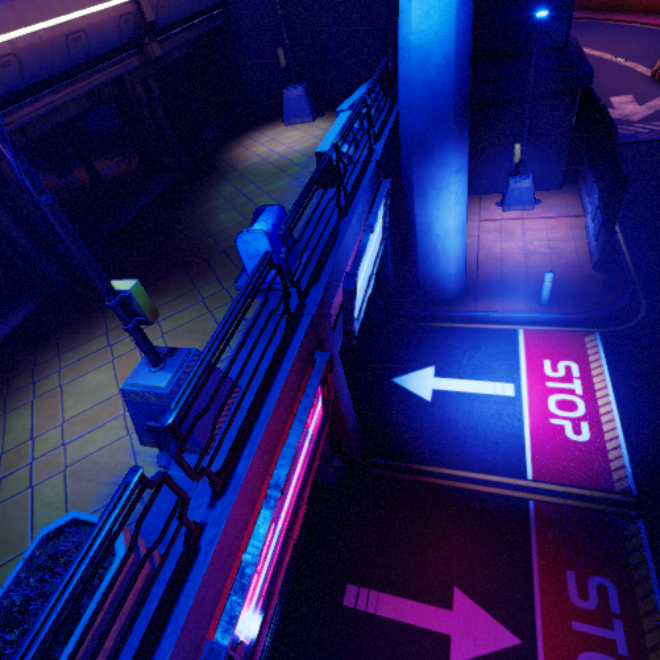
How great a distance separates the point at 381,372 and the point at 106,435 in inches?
287

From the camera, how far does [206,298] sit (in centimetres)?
765

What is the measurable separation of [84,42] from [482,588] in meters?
12.8

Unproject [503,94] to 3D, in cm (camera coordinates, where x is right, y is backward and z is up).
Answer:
(562, -1391, 765)

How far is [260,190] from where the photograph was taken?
10.7 meters

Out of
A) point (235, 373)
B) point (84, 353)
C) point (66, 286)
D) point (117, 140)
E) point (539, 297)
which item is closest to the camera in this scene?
point (235, 373)

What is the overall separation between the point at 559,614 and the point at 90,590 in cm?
721

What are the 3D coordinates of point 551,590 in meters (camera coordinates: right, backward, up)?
(3.75, -7.30, -4.43)

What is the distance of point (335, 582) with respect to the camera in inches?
314

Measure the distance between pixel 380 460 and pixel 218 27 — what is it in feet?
46.9

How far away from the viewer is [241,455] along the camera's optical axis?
4667mm

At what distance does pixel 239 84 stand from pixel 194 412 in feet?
45.5

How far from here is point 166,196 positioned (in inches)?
459

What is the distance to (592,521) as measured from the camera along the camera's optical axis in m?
7.95

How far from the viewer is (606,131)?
13145mm

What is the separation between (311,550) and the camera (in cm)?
848

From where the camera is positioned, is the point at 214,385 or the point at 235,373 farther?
the point at 235,373

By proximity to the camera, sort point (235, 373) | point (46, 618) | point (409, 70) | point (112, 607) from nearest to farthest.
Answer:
1. point (46, 618)
2. point (112, 607)
3. point (235, 373)
4. point (409, 70)

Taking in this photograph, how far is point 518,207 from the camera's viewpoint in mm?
15331

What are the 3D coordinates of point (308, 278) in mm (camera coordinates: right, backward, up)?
(-345, -6700, 816)

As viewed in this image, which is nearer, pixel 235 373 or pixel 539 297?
pixel 235 373

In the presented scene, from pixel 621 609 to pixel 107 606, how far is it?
25.4 feet

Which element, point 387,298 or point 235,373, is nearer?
point 235,373
